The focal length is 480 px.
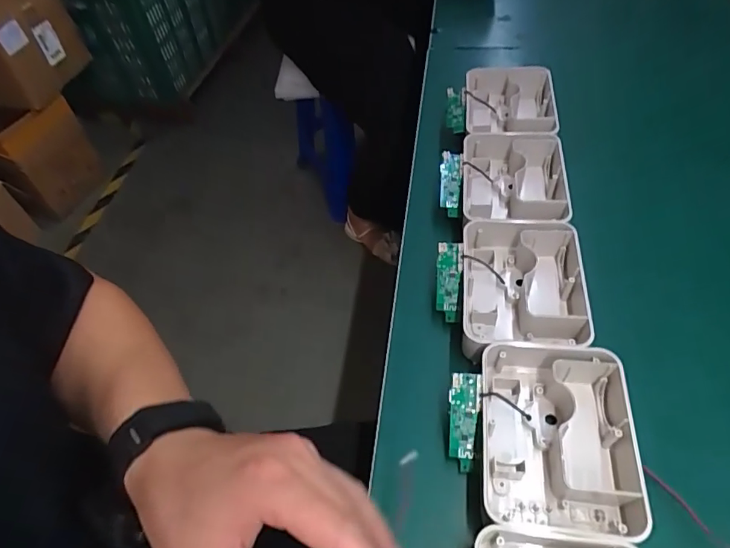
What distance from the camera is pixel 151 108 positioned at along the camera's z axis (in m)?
1.71

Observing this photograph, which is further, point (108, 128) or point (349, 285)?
point (108, 128)

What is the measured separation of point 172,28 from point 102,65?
26.8cm

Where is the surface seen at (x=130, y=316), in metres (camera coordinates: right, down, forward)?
(-0.187, 0.034, 0.379)

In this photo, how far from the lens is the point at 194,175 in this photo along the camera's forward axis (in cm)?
176.0

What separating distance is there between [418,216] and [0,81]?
1359 mm

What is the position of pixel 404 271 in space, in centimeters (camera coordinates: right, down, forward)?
(3.9, -0.3, 46.9)

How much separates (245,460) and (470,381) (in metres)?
0.18

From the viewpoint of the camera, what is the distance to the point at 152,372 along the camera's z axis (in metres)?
0.33

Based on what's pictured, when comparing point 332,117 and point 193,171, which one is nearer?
point 332,117

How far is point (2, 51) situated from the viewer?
1214mm

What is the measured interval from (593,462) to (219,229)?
5.286 ft

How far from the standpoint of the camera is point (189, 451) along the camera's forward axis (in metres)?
0.25

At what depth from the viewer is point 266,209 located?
5.671ft

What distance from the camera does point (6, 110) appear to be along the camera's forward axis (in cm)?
131.1

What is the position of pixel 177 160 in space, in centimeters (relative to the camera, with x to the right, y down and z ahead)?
(-69.3, -41.7, 175.3)

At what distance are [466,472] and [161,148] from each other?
173.1cm

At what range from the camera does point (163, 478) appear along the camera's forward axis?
23.5 cm

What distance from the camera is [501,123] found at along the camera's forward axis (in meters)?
0.57

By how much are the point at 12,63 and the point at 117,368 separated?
1350 millimetres

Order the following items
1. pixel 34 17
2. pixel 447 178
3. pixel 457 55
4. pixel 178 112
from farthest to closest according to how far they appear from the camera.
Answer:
1. pixel 178 112
2. pixel 34 17
3. pixel 457 55
4. pixel 447 178

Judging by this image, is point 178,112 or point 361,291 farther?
point 178,112

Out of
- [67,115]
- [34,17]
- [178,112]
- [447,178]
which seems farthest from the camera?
[178,112]
